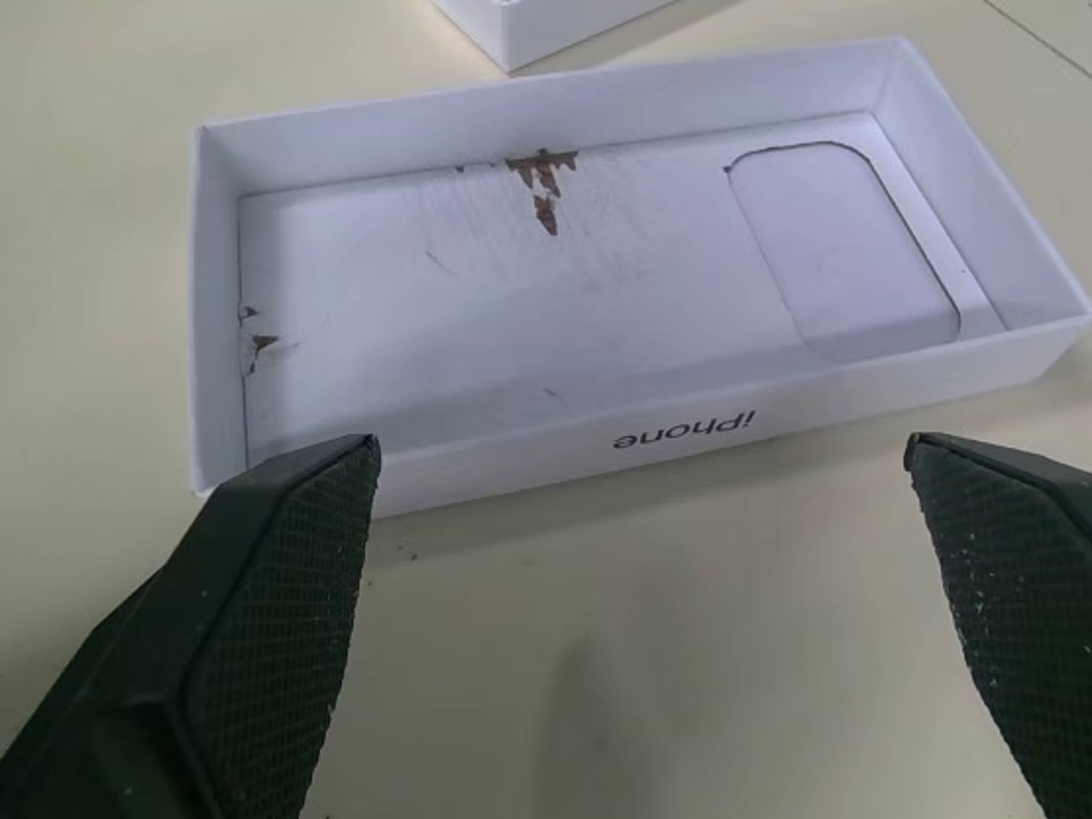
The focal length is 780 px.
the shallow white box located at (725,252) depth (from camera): 22.7 centimeters
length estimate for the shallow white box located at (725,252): 21.9 centimeters
